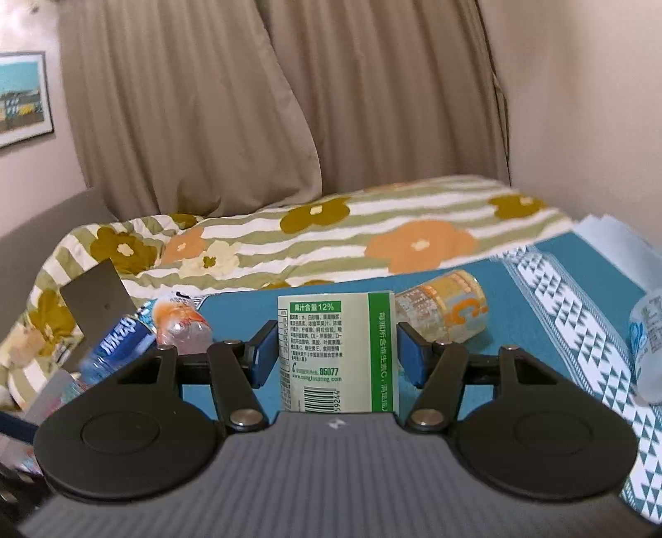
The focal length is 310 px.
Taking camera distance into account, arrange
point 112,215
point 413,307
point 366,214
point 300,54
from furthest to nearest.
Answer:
point 112,215 → point 300,54 → point 366,214 → point 413,307

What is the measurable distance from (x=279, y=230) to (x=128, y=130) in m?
1.063

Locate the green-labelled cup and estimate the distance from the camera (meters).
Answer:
(336, 352), 0.113 meters

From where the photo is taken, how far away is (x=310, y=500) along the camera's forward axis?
0.036 meters

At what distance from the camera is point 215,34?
104.6 centimetres

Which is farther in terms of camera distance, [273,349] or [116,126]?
[116,126]

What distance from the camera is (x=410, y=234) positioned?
0.848 metres

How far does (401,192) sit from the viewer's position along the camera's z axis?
3.598 ft

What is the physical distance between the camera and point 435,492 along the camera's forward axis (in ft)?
0.120

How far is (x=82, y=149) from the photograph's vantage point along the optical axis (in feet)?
4.045

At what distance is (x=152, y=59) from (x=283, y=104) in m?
0.779

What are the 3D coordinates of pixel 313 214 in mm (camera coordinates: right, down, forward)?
(-82, -150, 1090)

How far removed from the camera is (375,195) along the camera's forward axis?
44.29 inches

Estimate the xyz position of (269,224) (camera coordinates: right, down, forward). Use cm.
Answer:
(-24.3, -12.2, 111.7)

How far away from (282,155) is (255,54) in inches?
18.84

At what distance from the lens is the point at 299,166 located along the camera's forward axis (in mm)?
1273

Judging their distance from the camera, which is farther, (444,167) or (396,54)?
(444,167)

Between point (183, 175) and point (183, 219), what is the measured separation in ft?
0.740
